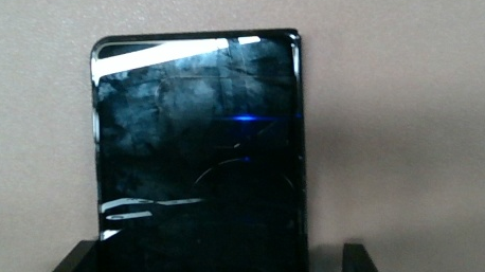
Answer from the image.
Input: If I wanted my jaws lined up with the long black phone located at (198, 167), how far would I slide sideways? A rough figure will do.
Output: left 8 mm
Input: wrist view, how much up or down to line the jaws with the long black phone located at (198, 167)? A rough figure will do.
Output: up 40 mm
Input: Please tell me the depth of the long black phone located at (198, 167) as seen from the camera. A rough figure will do.
Output: around 141 mm
